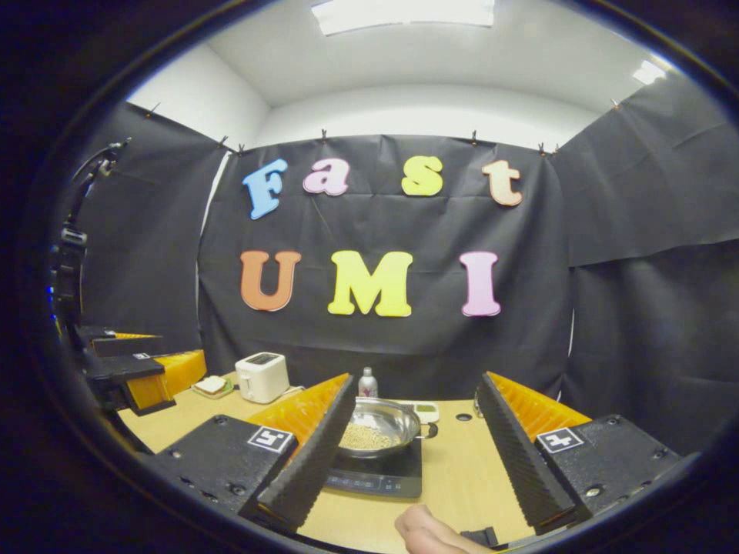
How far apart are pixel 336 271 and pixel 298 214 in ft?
1.31

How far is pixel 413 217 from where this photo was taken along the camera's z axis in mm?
1124

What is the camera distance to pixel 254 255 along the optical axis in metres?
1.17

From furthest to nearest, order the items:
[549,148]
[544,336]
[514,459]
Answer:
[549,148] → [544,336] → [514,459]

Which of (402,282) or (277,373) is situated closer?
(277,373)

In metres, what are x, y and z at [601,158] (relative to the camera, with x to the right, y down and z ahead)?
(0.960, -0.616, 0.593)

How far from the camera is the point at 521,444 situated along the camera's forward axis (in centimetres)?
5.9

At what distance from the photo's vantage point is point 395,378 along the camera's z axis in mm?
989

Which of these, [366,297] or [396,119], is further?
[396,119]

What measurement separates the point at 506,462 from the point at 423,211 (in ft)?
3.81

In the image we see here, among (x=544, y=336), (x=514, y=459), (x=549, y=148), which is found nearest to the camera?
(x=514, y=459)

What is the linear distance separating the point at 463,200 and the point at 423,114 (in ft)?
2.72

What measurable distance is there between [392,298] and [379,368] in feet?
1.14

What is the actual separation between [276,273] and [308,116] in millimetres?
1254

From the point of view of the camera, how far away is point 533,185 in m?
0.99

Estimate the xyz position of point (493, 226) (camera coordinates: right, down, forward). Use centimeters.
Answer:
(55.8, -27.0, 102.3)

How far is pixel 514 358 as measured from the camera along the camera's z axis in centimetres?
88.1

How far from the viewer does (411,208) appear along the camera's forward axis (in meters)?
1.14

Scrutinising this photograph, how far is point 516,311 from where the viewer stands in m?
0.92

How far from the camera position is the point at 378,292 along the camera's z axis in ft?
3.55

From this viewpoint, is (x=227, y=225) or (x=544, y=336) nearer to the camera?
(x=544, y=336)

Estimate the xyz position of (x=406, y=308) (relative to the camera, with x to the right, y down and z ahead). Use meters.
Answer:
(0.156, 0.154, 1.040)

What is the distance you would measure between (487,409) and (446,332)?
36.38 inches
